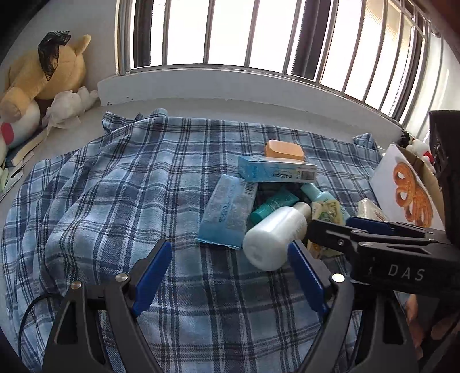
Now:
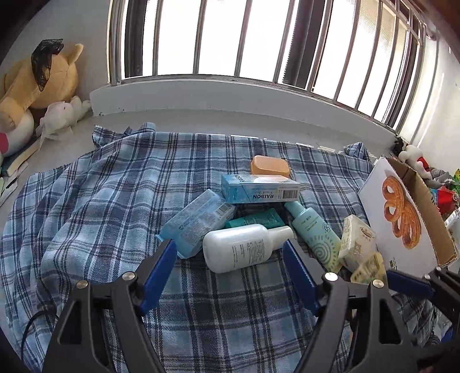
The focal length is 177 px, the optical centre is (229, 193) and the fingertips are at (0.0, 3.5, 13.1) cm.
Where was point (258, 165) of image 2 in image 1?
[273, 149]
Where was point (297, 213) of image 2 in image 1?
[314, 196]
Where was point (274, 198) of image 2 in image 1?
[292, 178]
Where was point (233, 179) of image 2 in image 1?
[251, 158]
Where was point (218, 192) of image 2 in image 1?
[235, 174]
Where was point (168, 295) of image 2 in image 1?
[185, 278]
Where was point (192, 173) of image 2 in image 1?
[207, 155]
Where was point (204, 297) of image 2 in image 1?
[225, 279]
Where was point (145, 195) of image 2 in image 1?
[159, 176]
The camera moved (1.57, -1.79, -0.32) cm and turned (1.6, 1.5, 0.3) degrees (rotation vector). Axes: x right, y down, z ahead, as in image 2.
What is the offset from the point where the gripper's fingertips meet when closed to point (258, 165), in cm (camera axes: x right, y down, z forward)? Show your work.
Same point in image 1: (273, 149)
Lens distortion: too large to triangulate
Depth by eye ≈ 25.5 cm
Right of the camera ≈ 4.2 cm
Down from the camera ≈ -4.2 cm
From the fingertips = (right, down, depth) − fingertips = (4.2, -4.2, 25.5) − (0.0, 3.5, 13.1) = (4.2, -7.7, 12.4) cm
If I closed now, would that point be between the fingertips? no
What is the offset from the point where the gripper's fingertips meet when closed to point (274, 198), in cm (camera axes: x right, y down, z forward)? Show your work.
Same point in image 1: (292, 178)
Lens distortion: too large to triangulate
Depth by eye ≈ 19.4 cm
Right of the camera = (x − centre x) × depth ÷ focal length = (274 − 229) × 19.4 ÷ 177 = 4.9 cm
Down from the camera = (y − centre y) × depth ÷ focal length = (198 − 193) × 19.4 ÷ 177 = 0.5 cm
From the fingertips = (right, down, depth) − fingertips = (4.9, 0.5, 19.4) − (0.0, 3.5, 13.1) = (4.9, -3.0, 6.3) cm
If I closed now, would that point be between the fingertips? no
